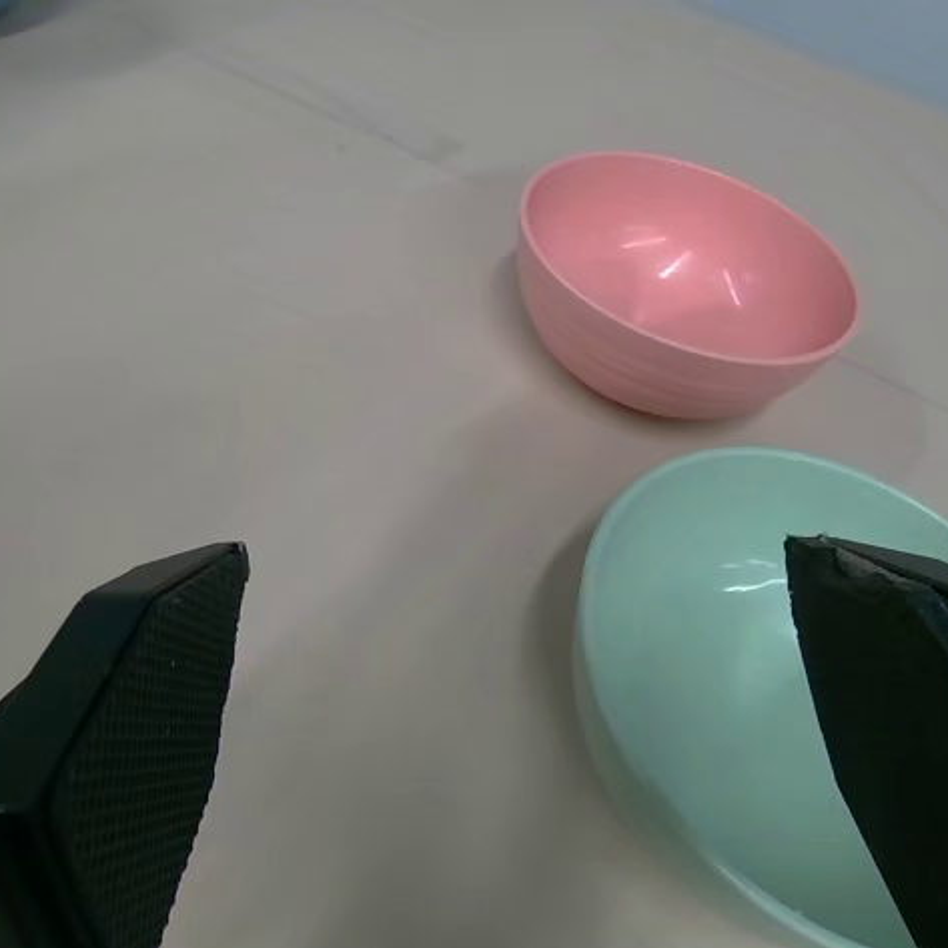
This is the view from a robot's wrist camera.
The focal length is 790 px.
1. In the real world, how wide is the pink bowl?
12.5 centimeters
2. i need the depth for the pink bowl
33.7 centimeters
